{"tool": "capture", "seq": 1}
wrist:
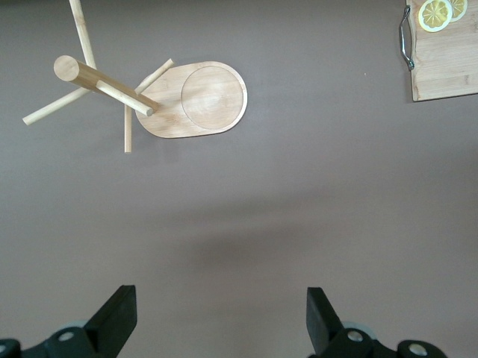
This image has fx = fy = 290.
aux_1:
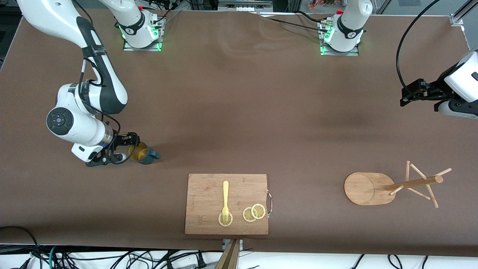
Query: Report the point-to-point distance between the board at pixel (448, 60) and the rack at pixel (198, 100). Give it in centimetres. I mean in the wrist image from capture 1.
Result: About 48.2 cm
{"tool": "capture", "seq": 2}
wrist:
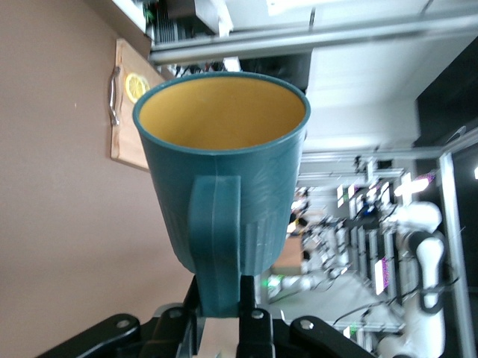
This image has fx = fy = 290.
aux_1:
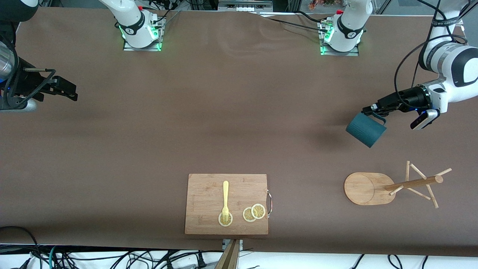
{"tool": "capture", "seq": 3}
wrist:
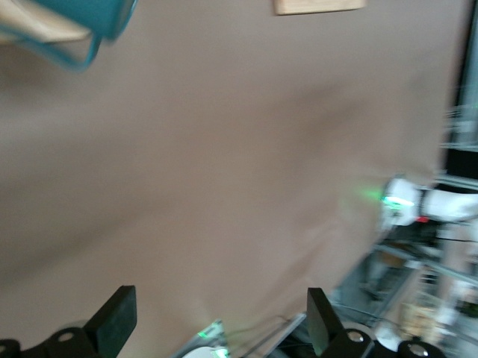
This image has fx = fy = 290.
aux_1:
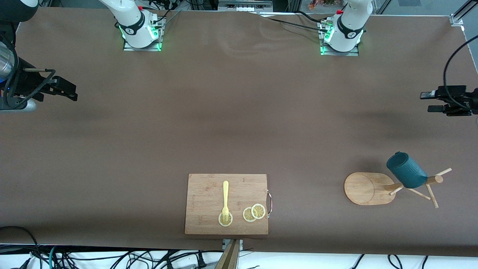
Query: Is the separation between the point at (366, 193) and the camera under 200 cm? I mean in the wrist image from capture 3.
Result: Yep
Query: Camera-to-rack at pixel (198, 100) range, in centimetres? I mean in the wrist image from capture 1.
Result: About 55.7 cm
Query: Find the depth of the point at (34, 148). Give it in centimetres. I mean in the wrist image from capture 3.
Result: About 37.2 cm
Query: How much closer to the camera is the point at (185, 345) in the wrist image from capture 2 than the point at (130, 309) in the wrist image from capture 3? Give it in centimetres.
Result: 3.7 cm
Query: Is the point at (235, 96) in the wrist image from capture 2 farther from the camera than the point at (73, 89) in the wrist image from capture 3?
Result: Nope
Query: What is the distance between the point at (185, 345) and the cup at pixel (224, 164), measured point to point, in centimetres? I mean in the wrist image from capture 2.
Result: About 7.0 cm
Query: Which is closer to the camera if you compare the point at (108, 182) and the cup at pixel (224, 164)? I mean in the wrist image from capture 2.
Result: The cup at pixel (224, 164)
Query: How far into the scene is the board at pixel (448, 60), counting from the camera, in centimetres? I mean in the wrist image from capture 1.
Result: About 54.4 cm
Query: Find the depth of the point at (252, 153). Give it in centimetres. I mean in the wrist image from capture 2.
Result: About 9.9 cm
